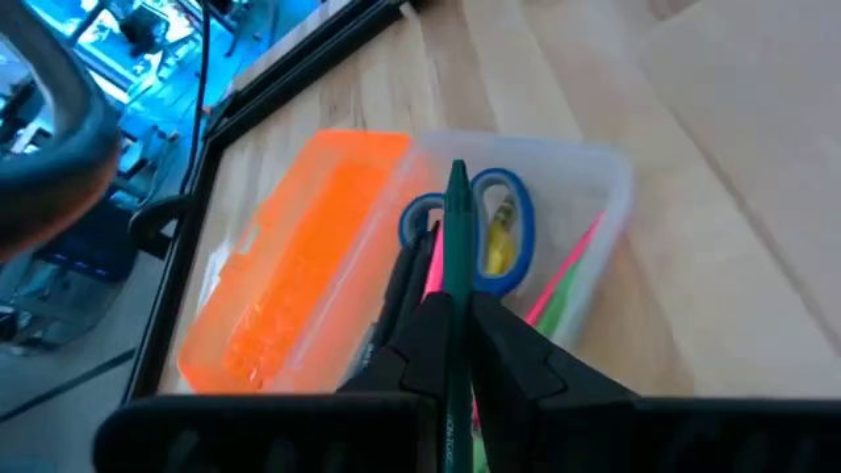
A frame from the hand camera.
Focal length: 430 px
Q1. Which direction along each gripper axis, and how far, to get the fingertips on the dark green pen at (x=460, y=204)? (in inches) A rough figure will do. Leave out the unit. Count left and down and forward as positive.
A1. (0, -1, 1)

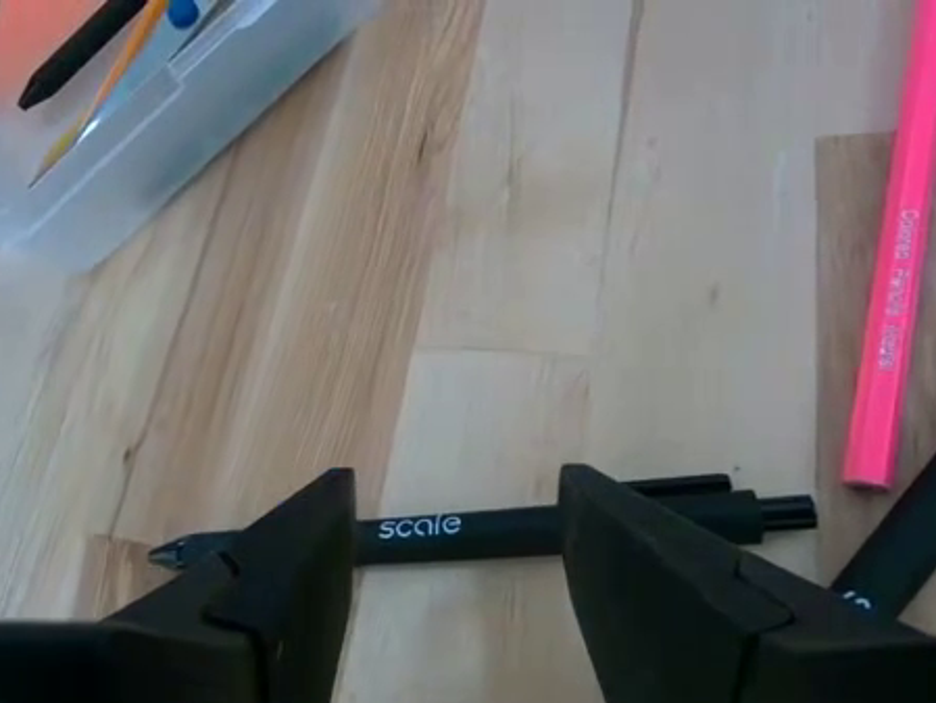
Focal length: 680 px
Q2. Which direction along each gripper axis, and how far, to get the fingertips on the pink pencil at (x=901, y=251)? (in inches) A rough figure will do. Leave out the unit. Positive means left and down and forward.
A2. (-4, -1, 1)

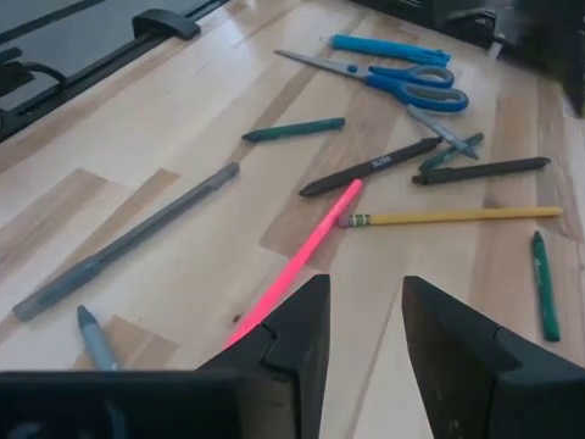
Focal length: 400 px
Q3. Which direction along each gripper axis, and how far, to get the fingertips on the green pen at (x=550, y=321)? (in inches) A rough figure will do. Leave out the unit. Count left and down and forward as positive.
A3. (-5, 3, 4)

